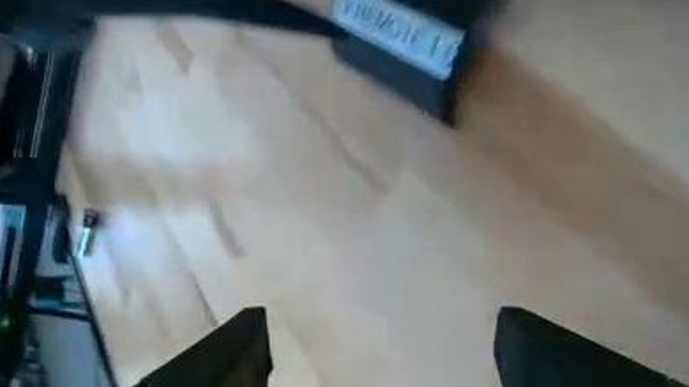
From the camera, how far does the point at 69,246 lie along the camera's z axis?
0.480 metres

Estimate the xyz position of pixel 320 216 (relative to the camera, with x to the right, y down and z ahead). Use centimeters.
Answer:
(-0.9, 0.9, 22.2)

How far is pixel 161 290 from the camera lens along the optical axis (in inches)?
13.17

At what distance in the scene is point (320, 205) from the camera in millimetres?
222

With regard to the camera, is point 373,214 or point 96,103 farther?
point 96,103

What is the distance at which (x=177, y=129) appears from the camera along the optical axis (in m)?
0.325

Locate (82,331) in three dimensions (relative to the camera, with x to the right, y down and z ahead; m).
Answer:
(-0.213, 0.112, 0.454)

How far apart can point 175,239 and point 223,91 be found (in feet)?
0.299

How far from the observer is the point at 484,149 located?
166 millimetres

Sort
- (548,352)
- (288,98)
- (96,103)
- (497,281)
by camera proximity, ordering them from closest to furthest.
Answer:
(548,352)
(497,281)
(288,98)
(96,103)

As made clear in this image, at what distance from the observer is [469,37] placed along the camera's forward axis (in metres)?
0.164

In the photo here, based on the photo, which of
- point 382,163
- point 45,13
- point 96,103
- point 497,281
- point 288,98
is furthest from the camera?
point 96,103

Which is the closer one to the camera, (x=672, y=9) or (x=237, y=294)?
(x=672, y=9)

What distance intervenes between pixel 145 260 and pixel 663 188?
11.88 inches

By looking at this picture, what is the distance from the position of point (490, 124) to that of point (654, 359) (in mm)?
74

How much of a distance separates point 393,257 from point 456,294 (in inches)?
1.12

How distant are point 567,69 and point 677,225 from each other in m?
0.047

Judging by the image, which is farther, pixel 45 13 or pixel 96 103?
pixel 96 103

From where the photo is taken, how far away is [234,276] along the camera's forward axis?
270 mm

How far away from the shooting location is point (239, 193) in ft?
0.887

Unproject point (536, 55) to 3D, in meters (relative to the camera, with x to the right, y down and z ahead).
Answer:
(0.051, -0.036, 0.155)

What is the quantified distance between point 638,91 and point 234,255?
18.9 cm

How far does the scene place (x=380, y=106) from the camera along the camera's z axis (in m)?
0.200
